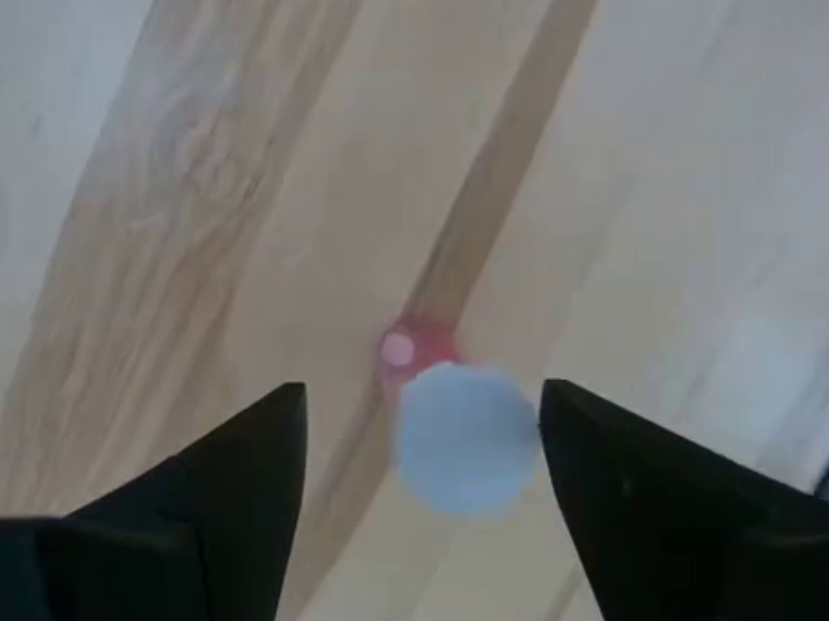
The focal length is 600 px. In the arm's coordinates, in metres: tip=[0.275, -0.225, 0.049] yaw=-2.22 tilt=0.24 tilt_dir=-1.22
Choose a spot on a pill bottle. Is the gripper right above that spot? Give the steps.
Pill bottle: at (463, 426)
Going straight down, the gripper lands at: (431, 407)
Gap right in the image ≈ 0.005 m
Gap up in the image ≈ -0.004 m
Image right, in the arm's axes = (cos(yaw), sin(yaw)) = (cos(-2.22), sin(-2.22)) = (-0.605, -0.797)
Image up, in the arm's axes = (-sin(yaw), cos(yaw)) = (0.797, -0.605)
Move = gap right × image right + gap up × image up = 0.005 × (-0.605, -0.797) + (-0.004) × (0.797, -0.605) = (-0.006, -0.002) m
Goal = tip + move = (0.275, -0.225) + (-0.006, -0.002) = (0.269, -0.227) m
Distance to move = √((-0.006)² + (-0.002)²) = 0.006 m
Lined up (within 0.02 m)? 0.006 < 0.02, so yes
